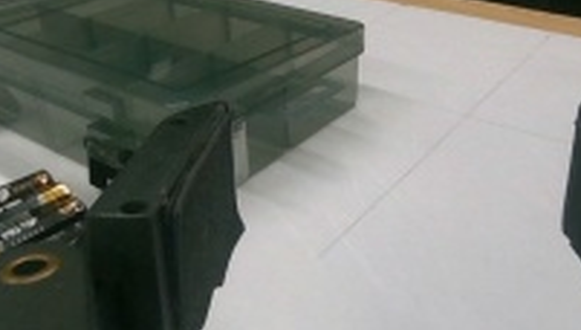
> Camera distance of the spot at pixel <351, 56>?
32.0 centimetres
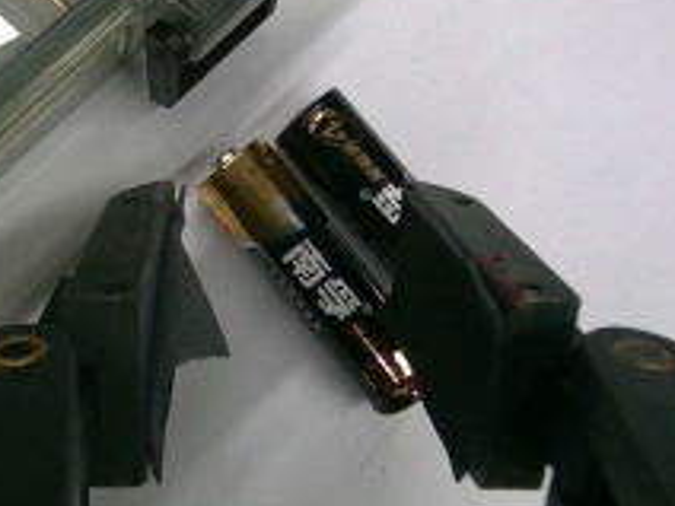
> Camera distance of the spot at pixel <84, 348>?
6.8 centimetres
